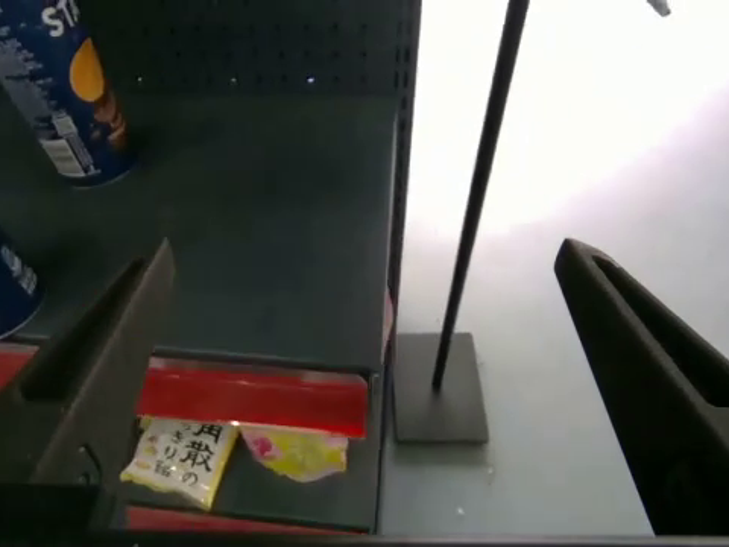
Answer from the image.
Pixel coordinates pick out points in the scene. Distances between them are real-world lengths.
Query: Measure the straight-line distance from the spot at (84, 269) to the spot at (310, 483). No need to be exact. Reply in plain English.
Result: The spot at (310, 483) lies at a distance from the spot at (84, 269) of about 0.43 m.
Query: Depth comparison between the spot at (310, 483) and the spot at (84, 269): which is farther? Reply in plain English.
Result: Of the spot at (310, 483) and the spot at (84, 269), the one with the larger depth is the spot at (310, 483).
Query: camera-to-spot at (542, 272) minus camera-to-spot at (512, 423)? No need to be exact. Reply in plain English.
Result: Relative to the camera, the spot at (542, 272) is deeper than the spot at (512, 423) by 0.22 m.
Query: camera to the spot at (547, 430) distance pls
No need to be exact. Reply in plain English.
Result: The z-distance from the camera to the spot at (547, 430) is 1.13 m.
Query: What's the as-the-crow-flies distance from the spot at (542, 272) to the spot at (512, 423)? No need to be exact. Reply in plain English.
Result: The distance of the spot at (542, 272) from the spot at (512, 423) is about 0.42 m.
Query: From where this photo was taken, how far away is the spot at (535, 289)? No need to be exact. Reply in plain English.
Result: From the look of it, the spot at (535, 289) is 1.33 m from the camera.
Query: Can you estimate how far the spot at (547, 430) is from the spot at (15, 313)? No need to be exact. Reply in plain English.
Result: Taking depth into account, the spot at (15, 313) and the spot at (547, 430) are 1.09 m apart.
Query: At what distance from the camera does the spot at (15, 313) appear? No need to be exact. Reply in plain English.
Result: The image puts the spot at (15, 313) at a depth of 0.29 m.
